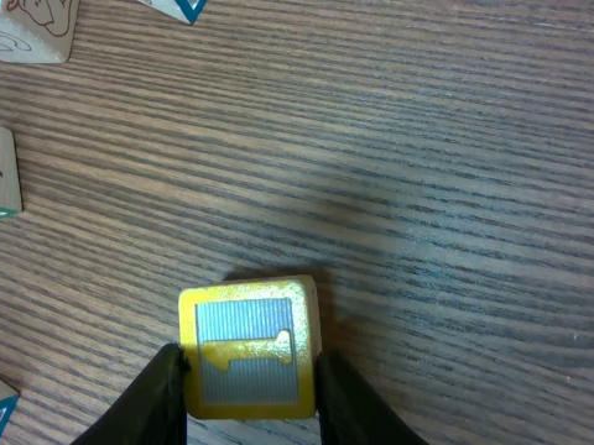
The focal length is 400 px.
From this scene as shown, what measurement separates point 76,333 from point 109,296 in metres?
0.017

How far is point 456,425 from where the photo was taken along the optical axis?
11.3 cm

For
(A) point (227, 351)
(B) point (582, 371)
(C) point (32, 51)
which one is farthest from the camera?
(C) point (32, 51)

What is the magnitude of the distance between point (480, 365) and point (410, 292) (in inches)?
1.04

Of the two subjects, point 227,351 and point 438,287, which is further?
point 438,287

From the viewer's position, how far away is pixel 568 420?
0.110 m

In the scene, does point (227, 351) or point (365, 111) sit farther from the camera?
point (365, 111)

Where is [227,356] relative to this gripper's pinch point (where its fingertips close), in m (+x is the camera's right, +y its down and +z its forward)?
(-0.008, -0.004, -0.006)

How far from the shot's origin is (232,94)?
0.427 ft

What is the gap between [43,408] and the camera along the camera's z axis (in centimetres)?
12.6

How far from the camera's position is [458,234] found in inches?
4.64

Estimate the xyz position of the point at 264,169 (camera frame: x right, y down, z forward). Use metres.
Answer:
(-0.011, -0.017, 0.126)

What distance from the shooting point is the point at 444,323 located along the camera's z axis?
0.116 m

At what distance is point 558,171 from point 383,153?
4.8 centimetres

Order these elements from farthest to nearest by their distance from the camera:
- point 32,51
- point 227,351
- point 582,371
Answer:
point 32,51, point 582,371, point 227,351

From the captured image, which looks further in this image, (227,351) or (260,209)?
(260,209)

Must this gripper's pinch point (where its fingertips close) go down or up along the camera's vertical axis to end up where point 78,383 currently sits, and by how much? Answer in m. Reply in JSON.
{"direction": "down", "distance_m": 0.019}

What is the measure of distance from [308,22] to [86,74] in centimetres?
8.1

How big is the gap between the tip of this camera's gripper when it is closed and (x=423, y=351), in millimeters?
48

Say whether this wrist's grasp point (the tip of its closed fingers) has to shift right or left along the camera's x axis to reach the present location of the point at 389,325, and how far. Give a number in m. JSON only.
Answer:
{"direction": "right", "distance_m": 0.034}

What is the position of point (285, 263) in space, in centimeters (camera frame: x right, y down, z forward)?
(-0.4, 1.3, 12.2)

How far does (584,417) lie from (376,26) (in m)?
0.123

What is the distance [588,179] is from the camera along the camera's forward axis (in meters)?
0.116

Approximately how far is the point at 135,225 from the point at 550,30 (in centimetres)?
13.9

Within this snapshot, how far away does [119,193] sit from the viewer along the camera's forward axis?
0.131 m

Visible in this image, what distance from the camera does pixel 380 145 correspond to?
12.3 centimetres

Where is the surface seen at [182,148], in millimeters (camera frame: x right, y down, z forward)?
(-38, -24, 130)
